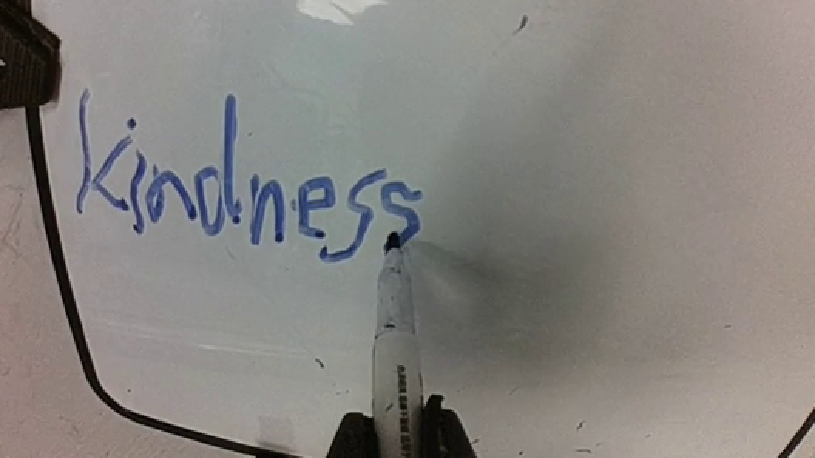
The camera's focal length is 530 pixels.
State the lateral offset of the whiteboard at 608,82 with respect to the gripper tips. (Unit: cm) Count right as positive.
+4.6
If the end effector should aim straight at the marker at 399,397, what in-plane move is needed (cm)? Count right and down as positive.
-0.2, -1.1
How far in front of the tool tip does the whiteboard at 608,82 sit along the gripper's pointing direction, ignoring sideways offset (cm)?
5.0
